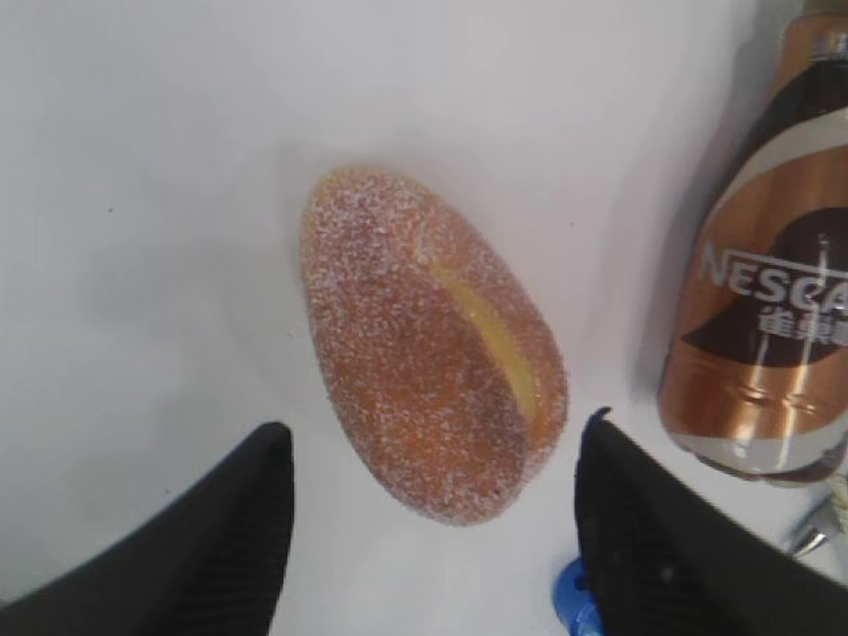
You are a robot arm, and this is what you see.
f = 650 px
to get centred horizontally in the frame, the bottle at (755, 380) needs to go left.
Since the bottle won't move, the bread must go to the right in the image to meet it.
